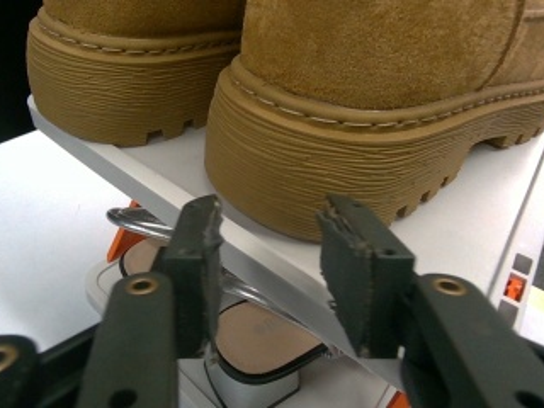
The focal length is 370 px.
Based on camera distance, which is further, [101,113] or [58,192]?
[58,192]

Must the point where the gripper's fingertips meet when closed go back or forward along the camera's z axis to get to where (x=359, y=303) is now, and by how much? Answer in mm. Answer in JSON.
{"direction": "back", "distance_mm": 39}

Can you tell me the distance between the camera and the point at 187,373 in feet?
0.813

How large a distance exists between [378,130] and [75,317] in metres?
0.268

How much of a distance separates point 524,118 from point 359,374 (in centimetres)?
18.8

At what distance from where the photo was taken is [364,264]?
0.232ft

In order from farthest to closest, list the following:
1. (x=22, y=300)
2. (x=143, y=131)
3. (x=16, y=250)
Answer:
(x=16, y=250)
(x=22, y=300)
(x=143, y=131)

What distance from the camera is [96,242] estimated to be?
336 millimetres

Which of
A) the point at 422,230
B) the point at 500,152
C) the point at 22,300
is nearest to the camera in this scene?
the point at 422,230

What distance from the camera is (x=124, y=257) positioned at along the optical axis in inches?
10.01

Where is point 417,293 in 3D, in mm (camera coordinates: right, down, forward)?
(26, 16, 69)

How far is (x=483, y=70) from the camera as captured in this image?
5.11 inches

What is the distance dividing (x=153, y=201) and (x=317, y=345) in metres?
0.141

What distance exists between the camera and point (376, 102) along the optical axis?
0.119m

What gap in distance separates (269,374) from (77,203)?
0.282 meters

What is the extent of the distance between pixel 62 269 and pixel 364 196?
0.290 m

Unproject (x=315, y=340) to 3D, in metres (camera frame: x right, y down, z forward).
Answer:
(0.026, 0.083, 0.228)

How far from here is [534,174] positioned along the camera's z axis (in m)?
0.182

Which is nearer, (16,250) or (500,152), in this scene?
(500,152)

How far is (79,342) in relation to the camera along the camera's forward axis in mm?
64

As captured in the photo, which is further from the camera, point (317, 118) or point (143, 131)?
point (143, 131)

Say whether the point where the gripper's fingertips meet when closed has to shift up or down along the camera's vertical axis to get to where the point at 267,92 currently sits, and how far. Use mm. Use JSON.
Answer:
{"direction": "up", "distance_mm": 44}

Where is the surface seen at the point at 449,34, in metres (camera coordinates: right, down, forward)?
(0.052, -0.050, 0.114)

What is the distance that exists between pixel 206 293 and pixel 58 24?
0.135m

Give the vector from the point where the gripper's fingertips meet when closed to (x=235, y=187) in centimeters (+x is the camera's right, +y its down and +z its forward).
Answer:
(-1.3, -1.2, 2.6)

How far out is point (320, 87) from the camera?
11.9cm

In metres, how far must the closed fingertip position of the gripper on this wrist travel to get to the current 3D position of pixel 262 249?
0.013
